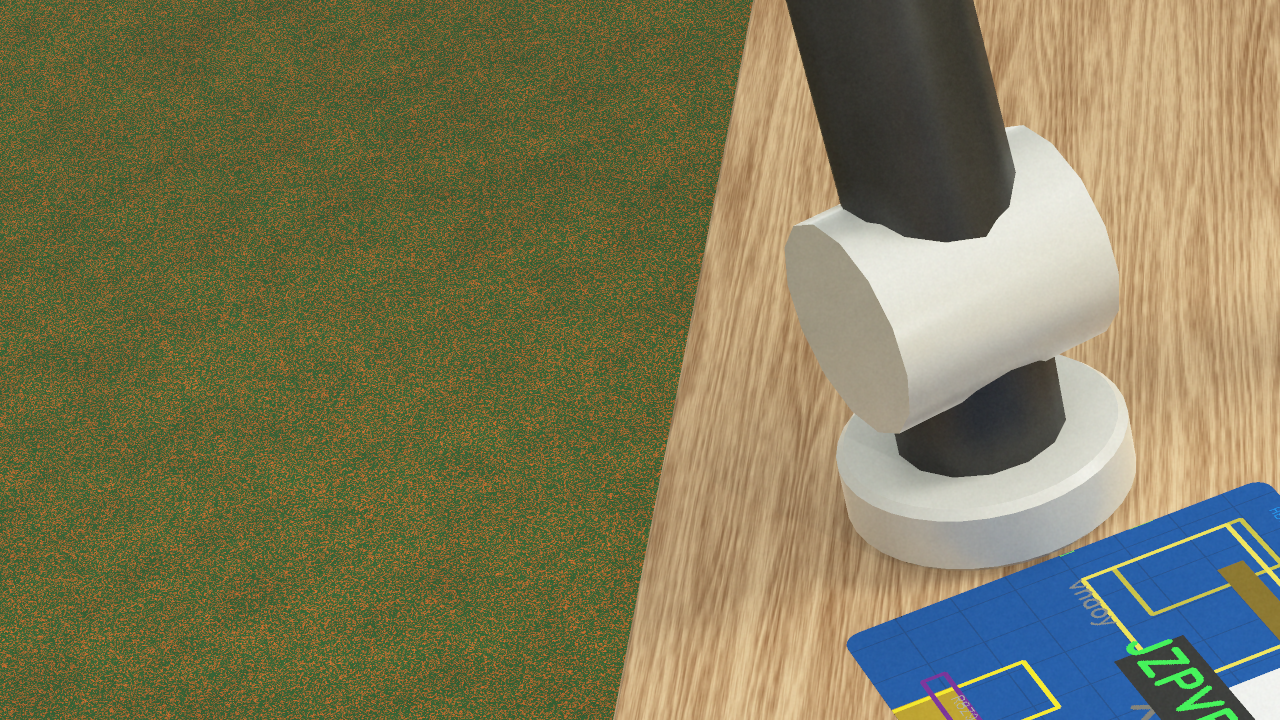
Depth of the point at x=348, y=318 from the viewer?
The distance from the camera to the point at x=348, y=318 is 3.42m.
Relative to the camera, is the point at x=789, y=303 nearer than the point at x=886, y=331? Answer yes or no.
No.
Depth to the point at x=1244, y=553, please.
The point at x=1244, y=553 has a depth from the camera of 1.83m.
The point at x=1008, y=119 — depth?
The camera is separated from the point at x=1008, y=119 by 2.20m.
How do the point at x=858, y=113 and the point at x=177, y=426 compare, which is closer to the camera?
Of the point at x=858, y=113 and the point at x=177, y=426, nearest the camera position is the point at x=858, y=113.
